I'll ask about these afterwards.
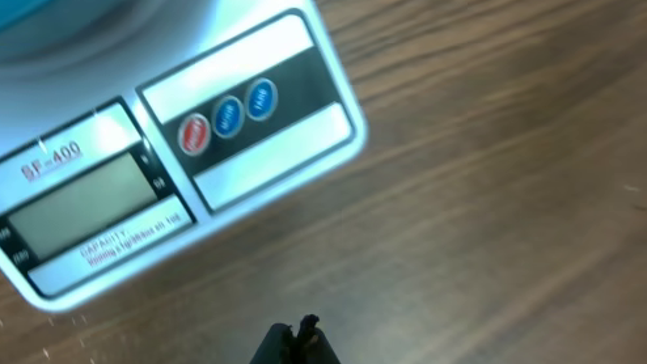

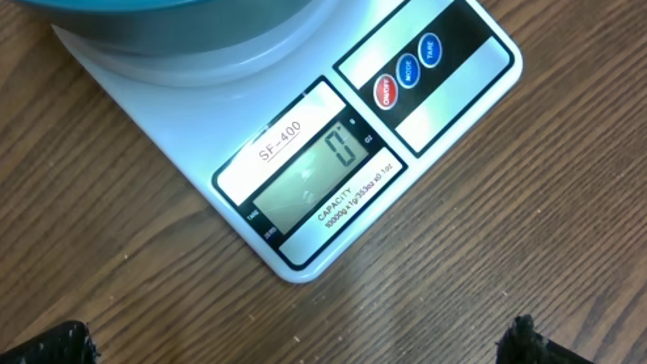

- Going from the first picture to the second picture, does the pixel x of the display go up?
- yes
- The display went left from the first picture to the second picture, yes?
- no
